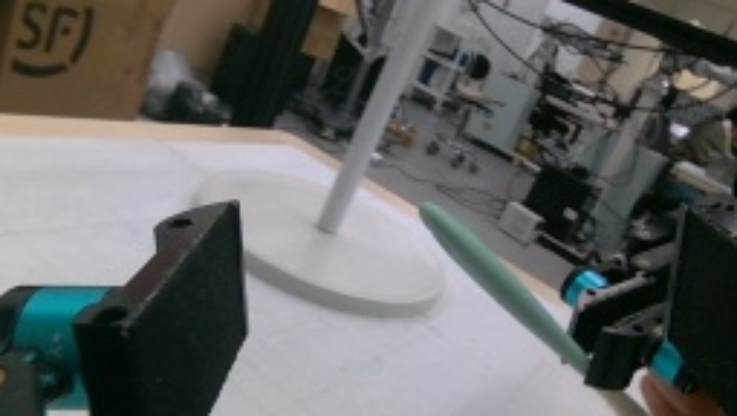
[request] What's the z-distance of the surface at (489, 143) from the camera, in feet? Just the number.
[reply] 16.4
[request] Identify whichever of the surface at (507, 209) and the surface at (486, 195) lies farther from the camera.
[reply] surface at (486, 195)
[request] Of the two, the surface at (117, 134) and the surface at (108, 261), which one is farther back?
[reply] surface at (117, 134)
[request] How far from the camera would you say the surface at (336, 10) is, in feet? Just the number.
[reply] 11.2
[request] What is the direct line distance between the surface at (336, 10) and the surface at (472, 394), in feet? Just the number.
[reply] 10.7
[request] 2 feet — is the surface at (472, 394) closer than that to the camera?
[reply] Yes.
